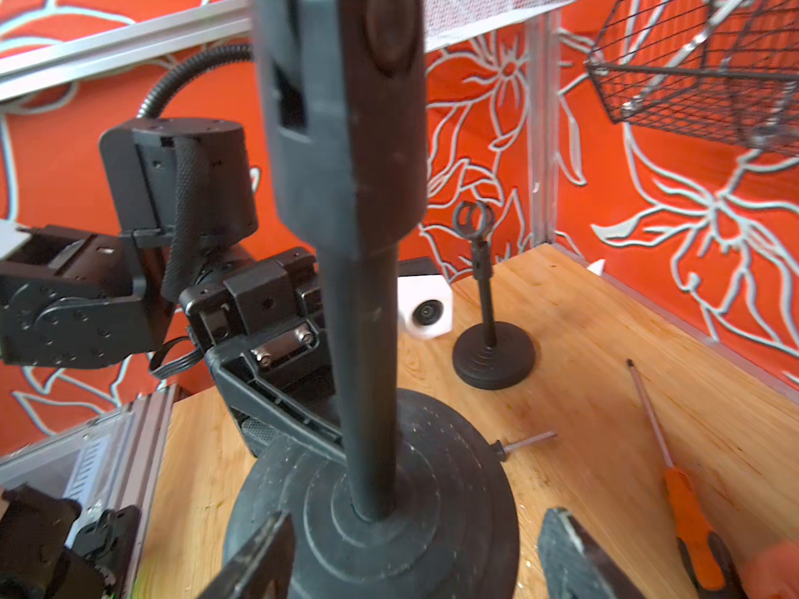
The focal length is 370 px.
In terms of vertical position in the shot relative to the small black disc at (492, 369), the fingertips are further down.
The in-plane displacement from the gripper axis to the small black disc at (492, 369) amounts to 9.4 centimetres to the right and 19.2 centimetres down.
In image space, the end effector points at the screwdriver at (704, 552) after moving down.
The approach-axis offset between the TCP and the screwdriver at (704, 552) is 12.4 centimetres.
